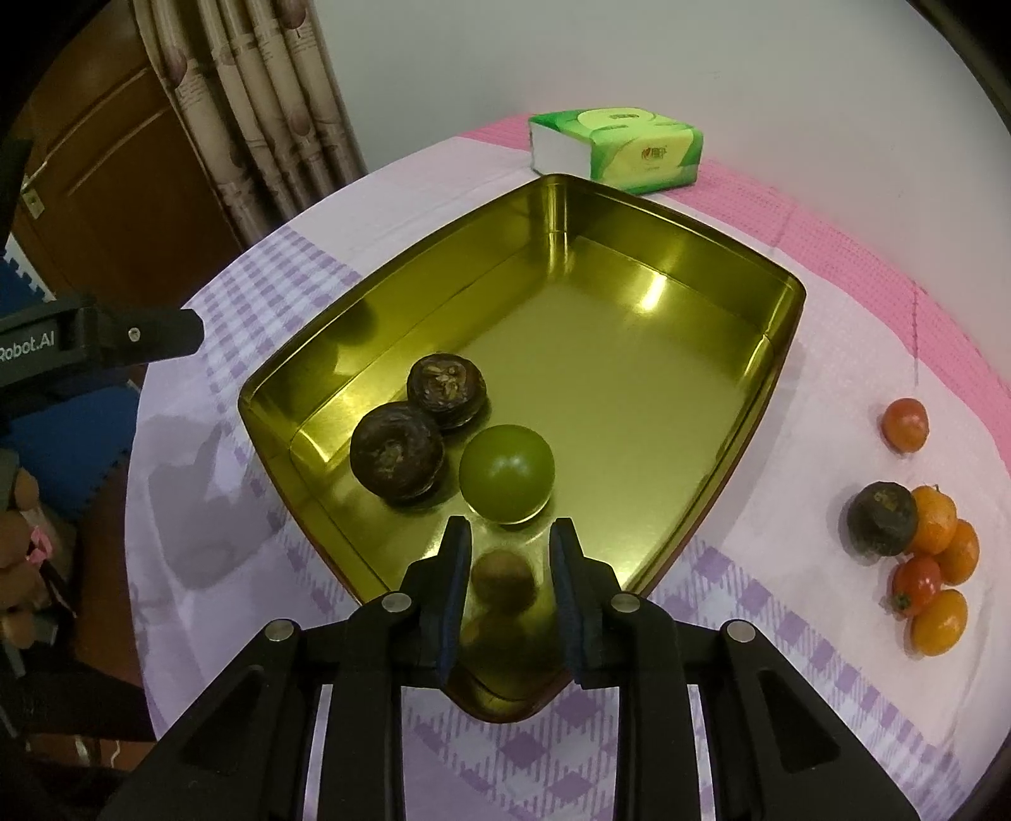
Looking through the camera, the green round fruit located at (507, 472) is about 13.4 centimeters away.
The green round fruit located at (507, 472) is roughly 3.5 centimeters across.
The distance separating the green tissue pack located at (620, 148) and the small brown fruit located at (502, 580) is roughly 30.5 centimeters.
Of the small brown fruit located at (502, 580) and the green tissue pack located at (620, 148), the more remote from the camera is the green tissue pack.
